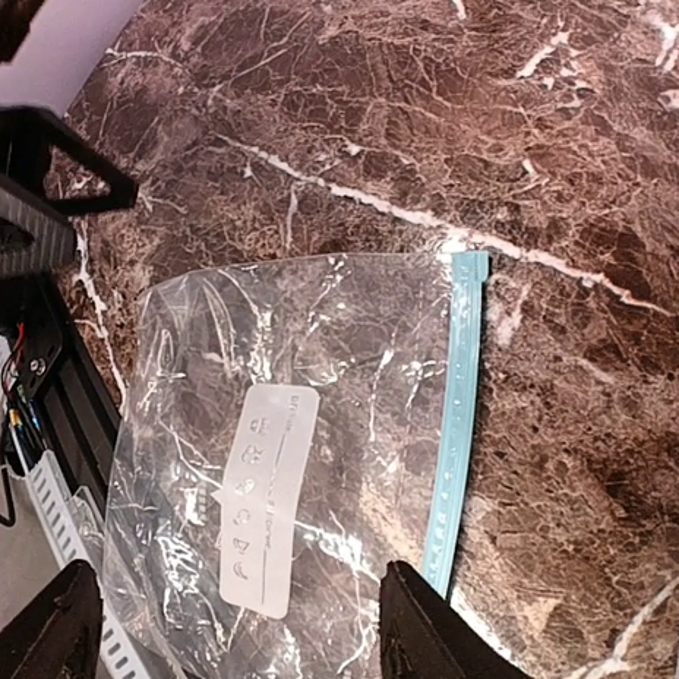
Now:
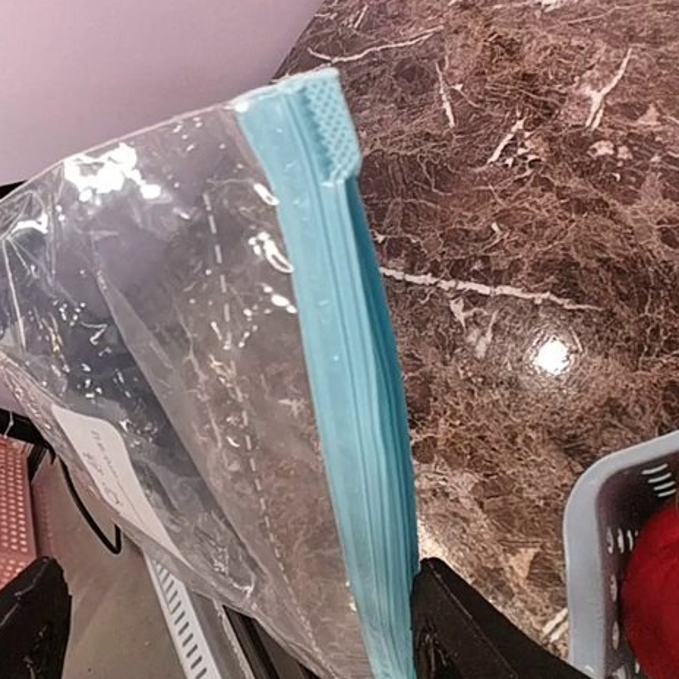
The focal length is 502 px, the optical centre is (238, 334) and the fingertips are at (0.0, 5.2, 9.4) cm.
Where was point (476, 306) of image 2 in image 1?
[499, 271]
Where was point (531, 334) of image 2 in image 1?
[576, 327]
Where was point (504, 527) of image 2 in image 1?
[520, 570]
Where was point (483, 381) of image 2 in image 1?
[506, 378]
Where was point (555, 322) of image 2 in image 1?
[608, 318]
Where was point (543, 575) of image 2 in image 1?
[563, 630]
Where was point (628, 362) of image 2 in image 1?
out of view
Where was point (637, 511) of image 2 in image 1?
out of view
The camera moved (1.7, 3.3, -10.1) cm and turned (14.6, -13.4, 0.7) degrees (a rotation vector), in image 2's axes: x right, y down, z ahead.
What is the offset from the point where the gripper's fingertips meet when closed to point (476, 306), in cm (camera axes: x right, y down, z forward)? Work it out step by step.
Match in image 1: (499, 271)
Lens distortion: noticeable, but triangulation still works here
Without the rotation = (499, 271) rotated by (-14.6, 13.4, -0.7) degrees = (672, 396)
Shift in x = 672 - 476 = 196 px
Pixels from centre = 672 - 238 = 434 px
Depth = (focal length * move right - pixels from centre * move ahead) / shift = (502 * 1.7 - 434 * (-10.1)) / 196 = (853.4 - (-4383.4)) / 196 = 5236.8 / 196 = 26.7 cm
Right of the camera ~ 13.7 cm
Down from the camera ~ -1.6 cm
Offset = (right, down, depth) - fingertips = (13.7, -1.6, 26.7) - (0.0, 5.2, 9.4) = (13.7, -6.8, 17.3) cm
Between the fingers? no
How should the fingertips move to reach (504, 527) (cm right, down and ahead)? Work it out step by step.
Match in image 1: (520, 570)
Lens distortion: too large to triangulate
Depth by eye ~ 20.3 cm
Right of the camera ~ 12.6 cm
Down from the camera ~ 9.1 cm
Offset = (right, down, depth) - fingertips = (12.6, 9.1, 20.3) - (0.0, 5.2, 9.4) = (12.6, 3.9, 10.9) cm
Between the fingers? no
